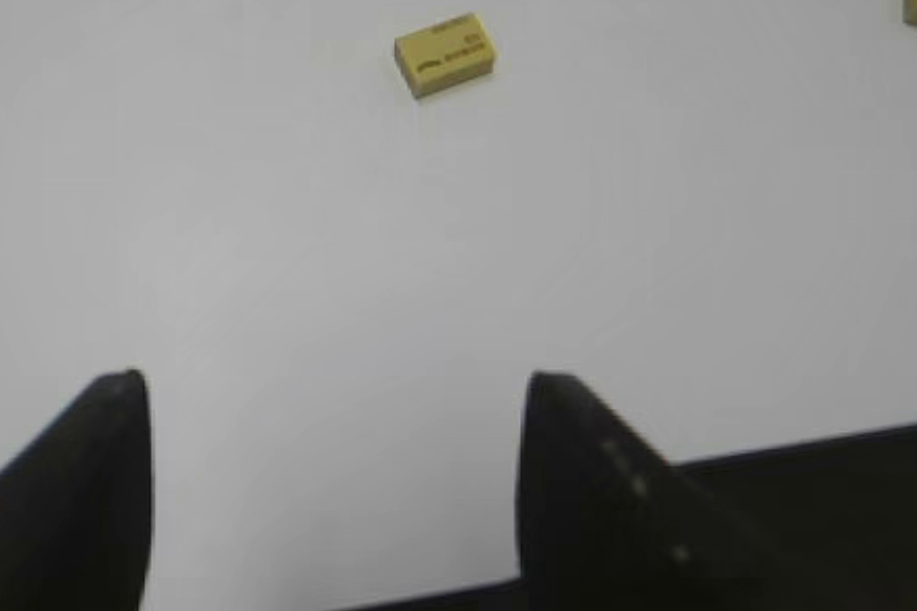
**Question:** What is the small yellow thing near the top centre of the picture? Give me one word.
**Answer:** Box

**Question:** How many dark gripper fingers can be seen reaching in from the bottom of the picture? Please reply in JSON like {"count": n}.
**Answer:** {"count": 2}

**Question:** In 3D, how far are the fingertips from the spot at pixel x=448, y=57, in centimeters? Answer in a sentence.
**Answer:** The gap between the jaw tips and the spot at pixel x=448, y=57 is about 26.6 cm.

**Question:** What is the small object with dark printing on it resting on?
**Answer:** A plain white surface

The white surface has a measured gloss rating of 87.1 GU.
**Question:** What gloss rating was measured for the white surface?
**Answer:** 87.1 GU

